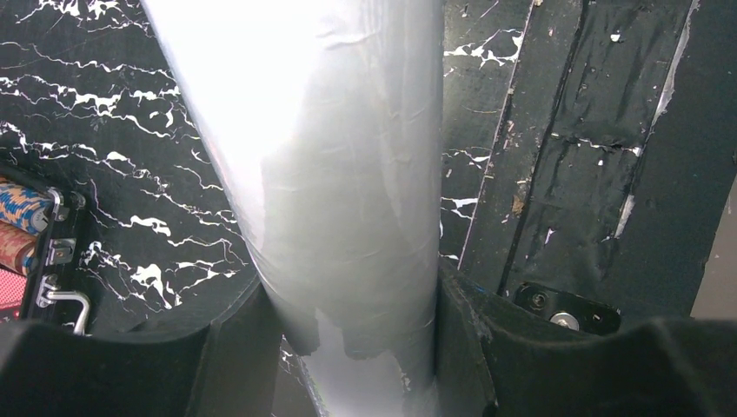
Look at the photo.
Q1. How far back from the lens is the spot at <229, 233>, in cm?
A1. 35.5 cm

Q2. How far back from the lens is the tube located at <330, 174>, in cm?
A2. 6.9 cm

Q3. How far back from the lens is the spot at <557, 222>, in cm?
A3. 28.1 cm

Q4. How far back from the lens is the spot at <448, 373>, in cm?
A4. 10.3 cm

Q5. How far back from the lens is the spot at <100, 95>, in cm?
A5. 39.6 cm

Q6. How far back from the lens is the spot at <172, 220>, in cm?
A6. 37.3 cm

